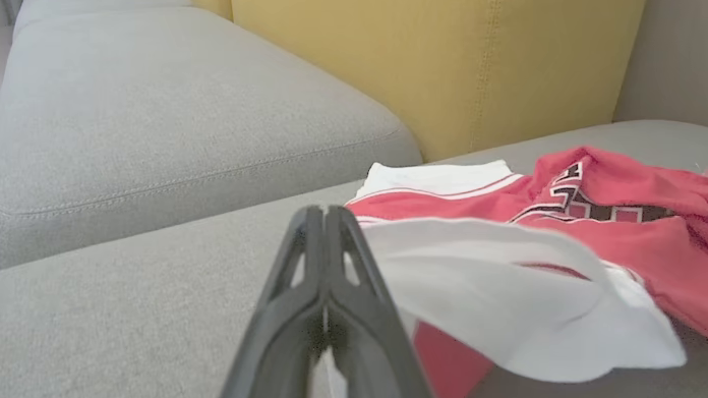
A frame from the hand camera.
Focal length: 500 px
Along the viewing direction, how far away is the spot at pixel (235, 15)? Use m. Digits only.
1.464
How much further away from here is the spot at pixel (110, 0) than the spot at pixel (57, 238)? Use m. Digits only.
1.014
Can you tell how far the spot at pixel (268, 214) is from the camera? Use m. Digits only.
0.421
